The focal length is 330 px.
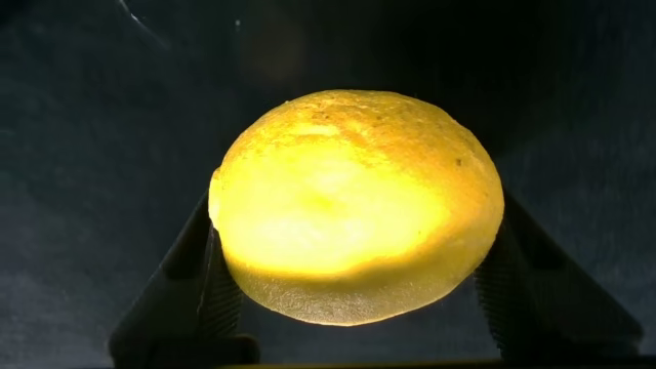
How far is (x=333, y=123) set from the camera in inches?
2.88

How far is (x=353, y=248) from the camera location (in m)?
0.070

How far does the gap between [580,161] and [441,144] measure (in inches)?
3.00

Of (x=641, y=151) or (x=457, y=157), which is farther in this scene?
(x=641, y=151)

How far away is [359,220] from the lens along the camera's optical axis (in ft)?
0.226

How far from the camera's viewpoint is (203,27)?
86mm

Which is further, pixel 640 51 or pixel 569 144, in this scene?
pixel 569 144

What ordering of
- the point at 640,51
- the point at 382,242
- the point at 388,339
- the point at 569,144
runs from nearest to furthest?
the point at 382,242
the point at 640,51
the point at 569,144
the point at 388,339

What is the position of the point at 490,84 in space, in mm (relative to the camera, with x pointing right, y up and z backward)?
(50, 29, -96)

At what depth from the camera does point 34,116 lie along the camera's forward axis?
10.3cm

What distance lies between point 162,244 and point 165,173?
0.041 meters

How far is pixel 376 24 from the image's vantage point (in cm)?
8.6

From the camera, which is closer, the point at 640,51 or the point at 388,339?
the point at 640,51

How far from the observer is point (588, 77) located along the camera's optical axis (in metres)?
0.095

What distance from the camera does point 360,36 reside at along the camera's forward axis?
0.088 m

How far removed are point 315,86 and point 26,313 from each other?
0.208m

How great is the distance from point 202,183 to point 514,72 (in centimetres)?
10.7

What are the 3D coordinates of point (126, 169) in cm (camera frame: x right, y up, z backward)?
(-6.9, 0.5, -11.7)

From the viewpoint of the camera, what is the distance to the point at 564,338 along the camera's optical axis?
62 millimetres

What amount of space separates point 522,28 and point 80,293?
21.9cm

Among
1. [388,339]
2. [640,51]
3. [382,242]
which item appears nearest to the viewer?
[382,242]

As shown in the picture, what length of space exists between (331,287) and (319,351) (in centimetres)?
16.6

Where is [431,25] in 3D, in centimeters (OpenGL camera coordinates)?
(2.9, 4.1, -8.6)
